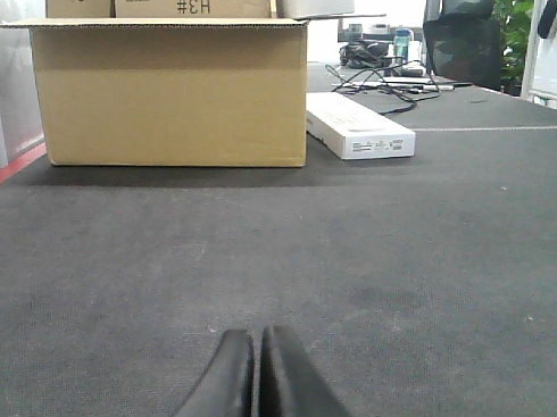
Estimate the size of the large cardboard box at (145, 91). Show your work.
Real size ≈ 44.0 cm
Edges: (37, 91), (304, 93)
Size in the image = √((304 − 37)² + (93 − 91)²) = 267 px
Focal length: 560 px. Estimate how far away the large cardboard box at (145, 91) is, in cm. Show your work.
Distance from the camera = focal length × real size ÷ size in the image = 560 × 44.0 ÷ 267 = 92.3 cm
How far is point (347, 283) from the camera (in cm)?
55.6
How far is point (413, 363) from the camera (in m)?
0.428
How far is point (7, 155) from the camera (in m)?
1.068
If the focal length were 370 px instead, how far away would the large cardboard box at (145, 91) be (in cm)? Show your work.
Distance from the camera = focal length × real size ÷ size in the image = 370 × 44.0 ÷ 267 = 61.0 cm
